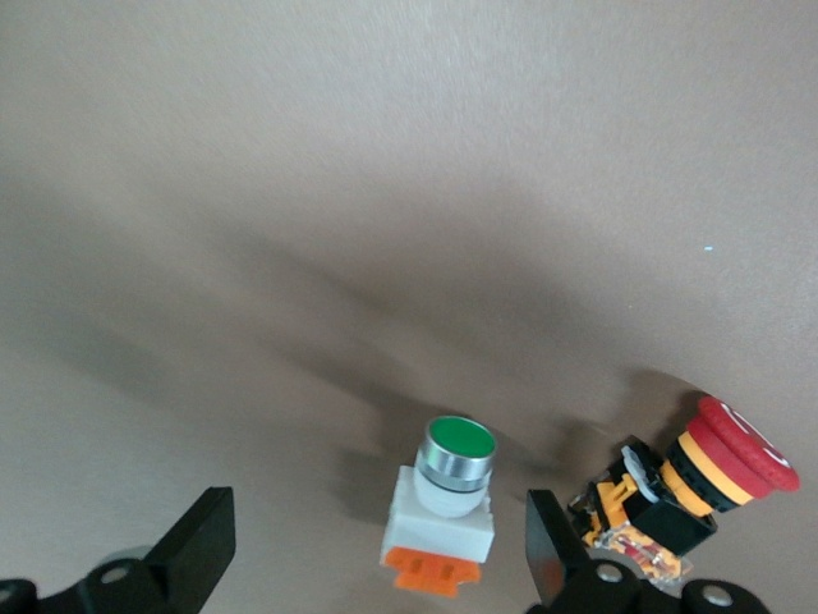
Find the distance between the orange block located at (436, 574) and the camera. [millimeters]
189
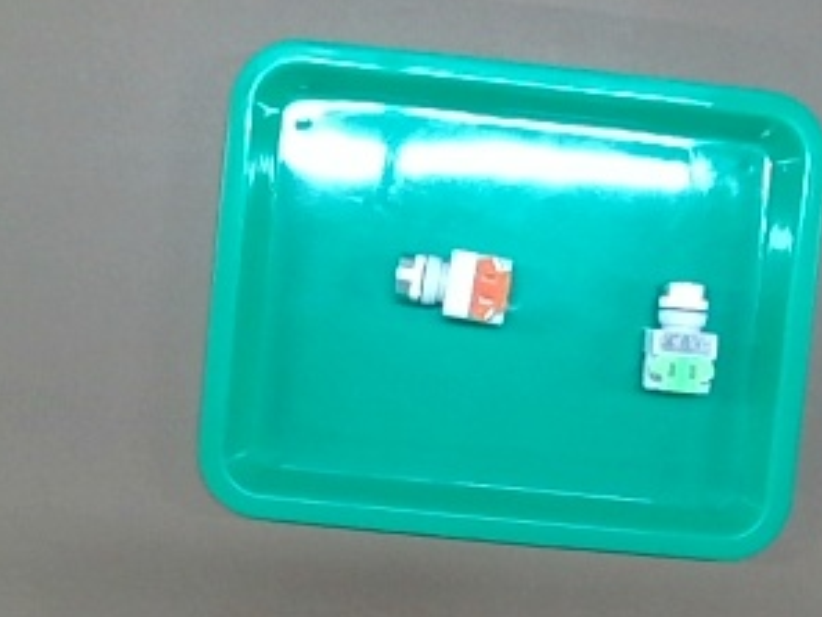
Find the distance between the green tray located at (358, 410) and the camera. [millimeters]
622
